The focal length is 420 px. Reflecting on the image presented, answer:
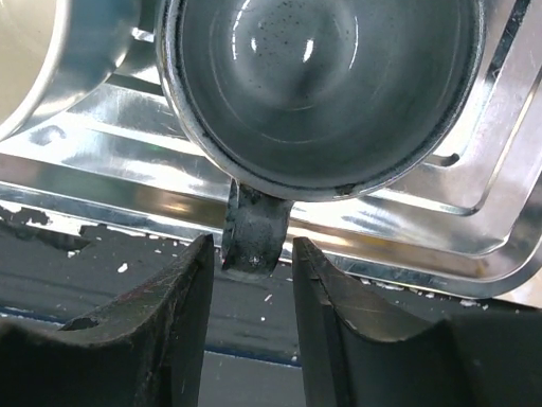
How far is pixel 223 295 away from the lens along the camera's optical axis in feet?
0.733

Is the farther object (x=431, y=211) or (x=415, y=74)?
(x=431, y=211)

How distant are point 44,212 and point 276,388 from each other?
160 mm

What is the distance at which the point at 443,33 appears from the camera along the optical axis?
114 millimetres

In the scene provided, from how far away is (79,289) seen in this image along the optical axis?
21.6 centimetres

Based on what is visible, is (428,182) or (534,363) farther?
(428,182)

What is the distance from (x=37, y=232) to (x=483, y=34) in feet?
0.674

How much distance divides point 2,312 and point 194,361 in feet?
0.543

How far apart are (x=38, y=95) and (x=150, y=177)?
0.373ft

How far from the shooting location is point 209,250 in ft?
0.447

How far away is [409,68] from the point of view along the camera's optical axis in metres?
0.129

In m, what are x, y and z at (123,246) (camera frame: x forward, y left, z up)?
(0.210, 0.075, -0.022)

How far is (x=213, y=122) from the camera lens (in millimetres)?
111

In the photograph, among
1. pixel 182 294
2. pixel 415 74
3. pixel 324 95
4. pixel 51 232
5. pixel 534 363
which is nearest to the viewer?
pixel 534 363

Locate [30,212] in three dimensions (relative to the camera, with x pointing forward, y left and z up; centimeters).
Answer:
(20.0, 11.8, -0.4)

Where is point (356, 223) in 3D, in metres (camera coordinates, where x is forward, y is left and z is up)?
(0.213, -0.043, -0.010)

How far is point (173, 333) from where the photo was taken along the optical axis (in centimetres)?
8.2

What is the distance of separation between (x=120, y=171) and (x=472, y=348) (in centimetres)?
18.6

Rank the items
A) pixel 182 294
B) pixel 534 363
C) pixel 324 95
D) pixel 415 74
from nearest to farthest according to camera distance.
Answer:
1. pixel 534 363
2. pixel 182 294
3. pixel 415 74
4. pixel 324 95

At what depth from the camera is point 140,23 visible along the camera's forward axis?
0.560 ft

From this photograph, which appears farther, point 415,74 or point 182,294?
point 415,74

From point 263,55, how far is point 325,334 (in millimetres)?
128

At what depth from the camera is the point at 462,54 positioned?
10.8 cm
